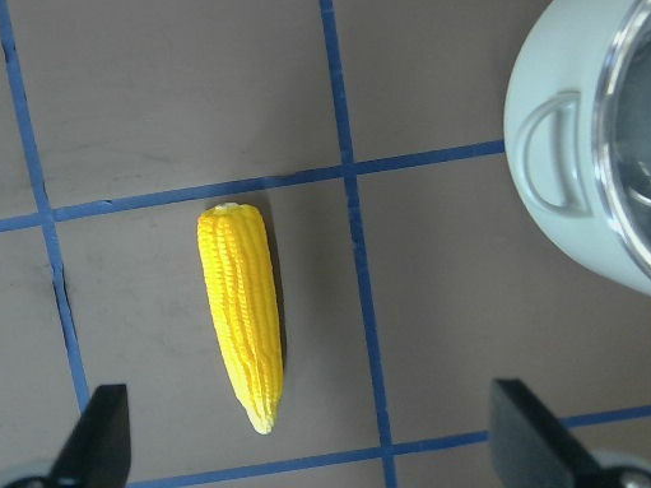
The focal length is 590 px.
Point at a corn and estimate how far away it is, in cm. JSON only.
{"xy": [233, 246], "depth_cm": 41.9}
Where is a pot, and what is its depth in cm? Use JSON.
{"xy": [584, 93], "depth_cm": 32.7}
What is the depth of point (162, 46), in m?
0.445
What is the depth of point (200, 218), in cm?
43.6
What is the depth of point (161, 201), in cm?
46.2
